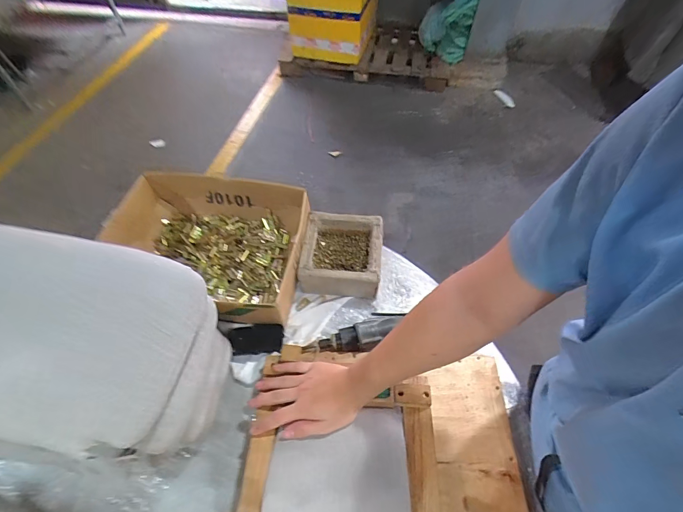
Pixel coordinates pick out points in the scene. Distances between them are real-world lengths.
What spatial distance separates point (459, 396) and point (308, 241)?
0.412m

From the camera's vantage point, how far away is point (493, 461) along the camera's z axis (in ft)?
1.845

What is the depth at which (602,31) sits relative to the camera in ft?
6.495

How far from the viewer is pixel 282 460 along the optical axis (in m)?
0.523

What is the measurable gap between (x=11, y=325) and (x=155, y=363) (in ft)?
0.551

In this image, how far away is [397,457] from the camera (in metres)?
0.520

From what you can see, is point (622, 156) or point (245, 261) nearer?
point (622, 156)

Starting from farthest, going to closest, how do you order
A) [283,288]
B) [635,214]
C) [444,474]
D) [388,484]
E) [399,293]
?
1. [399,293]
2. [283,288]
3. [444,474]
4. [388,484]
5. [635,214]

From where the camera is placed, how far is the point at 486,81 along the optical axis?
2.127 meters

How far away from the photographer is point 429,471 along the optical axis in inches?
21.08

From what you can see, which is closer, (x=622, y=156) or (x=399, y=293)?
(x=622, y=156)

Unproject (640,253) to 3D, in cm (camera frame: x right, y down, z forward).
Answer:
(19.4, -0.2, 22.9)

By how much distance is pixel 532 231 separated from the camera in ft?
1.030

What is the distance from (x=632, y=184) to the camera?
0.225m

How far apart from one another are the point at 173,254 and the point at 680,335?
859 mm

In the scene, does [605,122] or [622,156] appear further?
[605,122]

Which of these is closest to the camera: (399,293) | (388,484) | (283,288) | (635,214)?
(635,214)

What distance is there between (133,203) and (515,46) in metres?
2.344

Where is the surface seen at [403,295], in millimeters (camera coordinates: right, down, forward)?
(131, 83, 744)

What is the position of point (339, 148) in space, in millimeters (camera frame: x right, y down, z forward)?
(-10, -651, 2128)

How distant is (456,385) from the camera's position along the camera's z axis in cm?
62.6

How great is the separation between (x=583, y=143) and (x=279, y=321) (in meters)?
2.158

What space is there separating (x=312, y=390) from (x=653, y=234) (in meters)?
0.461
